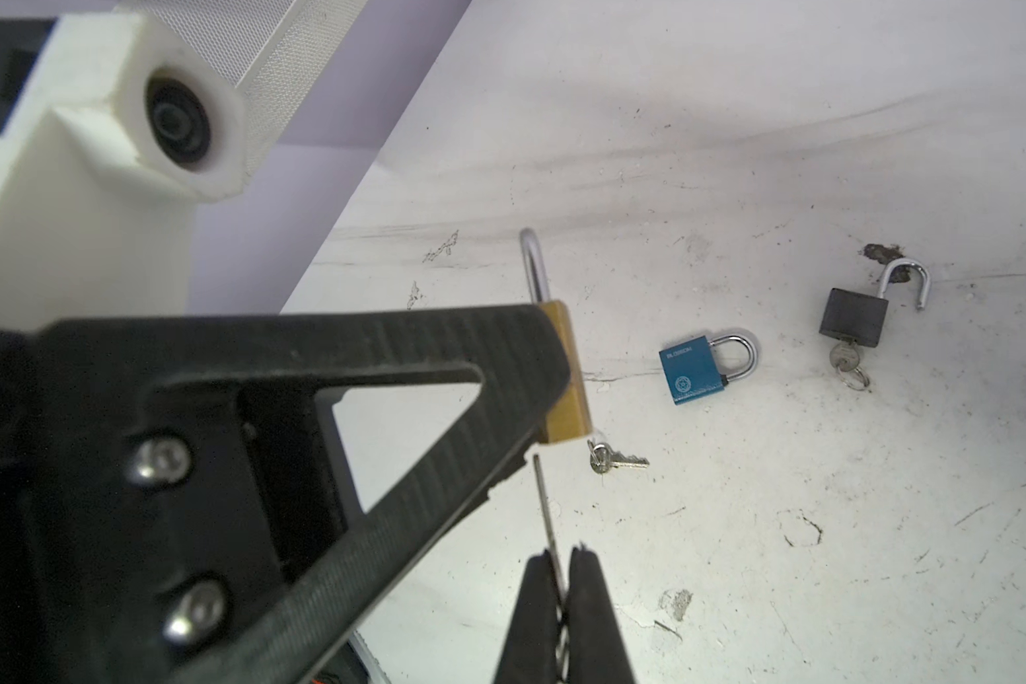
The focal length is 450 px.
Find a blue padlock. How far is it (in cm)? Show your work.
Pixel: (691, 371)
Endpoints: (666, 377), (755, 349)
Size in pixels = √((755 − 666)² + (377 − 349)²) = 93 px
True size ≈ 6.4 cm
Distance from the camera = focal length × true size ÷ size in pixels = 450 × 6.4 ÷ 93 = 31.0 cm
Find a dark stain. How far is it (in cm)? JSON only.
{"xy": [880, 253], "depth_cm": 29.3}
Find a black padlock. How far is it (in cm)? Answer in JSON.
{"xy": [853, 316], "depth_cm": 28.0}
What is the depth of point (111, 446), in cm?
6.3
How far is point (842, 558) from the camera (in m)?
0.255
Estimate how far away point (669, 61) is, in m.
0.407
